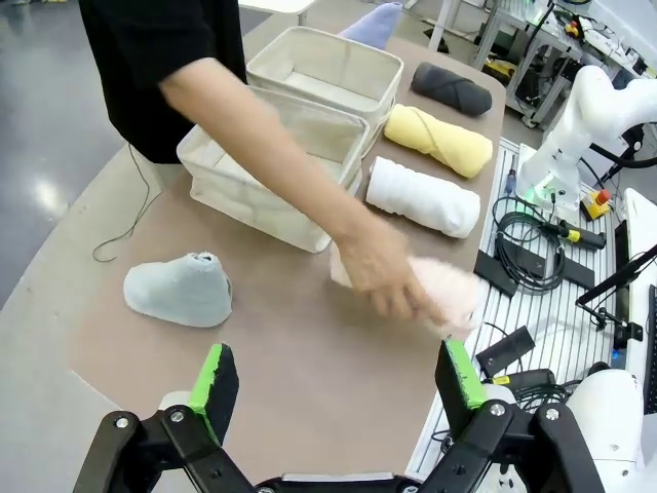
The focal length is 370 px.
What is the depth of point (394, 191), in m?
0.64
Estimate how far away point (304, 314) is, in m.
0.59
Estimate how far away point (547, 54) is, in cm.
223.9
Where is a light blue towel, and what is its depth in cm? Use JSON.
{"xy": [373, 31], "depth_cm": 82.1}
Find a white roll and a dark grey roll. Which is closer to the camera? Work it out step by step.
White roll: pixel (434, 202), depth: about 63.4 cm
Dark grey roll: pixel (438, 84), depth: about 83.2 cm
Comparison: 63.4 < 83.2
Closer: white roll
